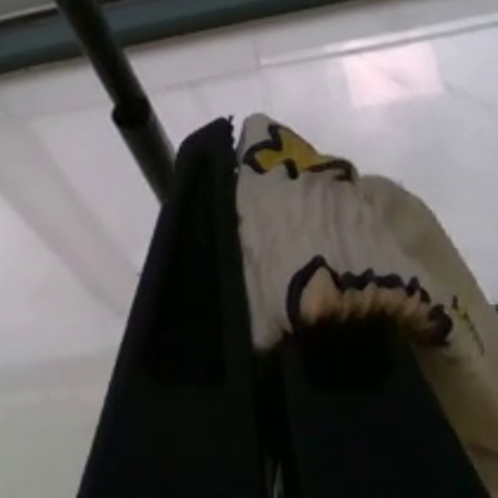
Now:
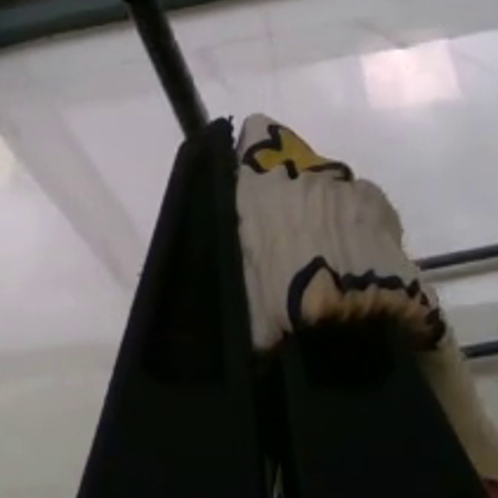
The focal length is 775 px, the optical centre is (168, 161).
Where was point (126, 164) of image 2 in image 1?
[110, 207]
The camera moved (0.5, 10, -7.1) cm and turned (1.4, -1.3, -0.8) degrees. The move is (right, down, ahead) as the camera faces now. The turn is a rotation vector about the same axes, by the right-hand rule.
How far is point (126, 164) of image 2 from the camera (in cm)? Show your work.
In image 1: (110, 207)
Lens distortion: small
With the camera's turn undone = (110, 207) rotated by (-1.4, 1.3, 0.8) degrees = (127, 225)
Shift in y = 225 − 164 = 61 px
Pixels from centre = 225 − 161 = 64 px
Depth = (focal length × move down − pixels from centre × move ahead) / shift = (775 × 10 − 64 × (-7.1)) / 61 = (7750 − (-454.4)) / 61 = 8204.4 / 61 = 134.5 cm
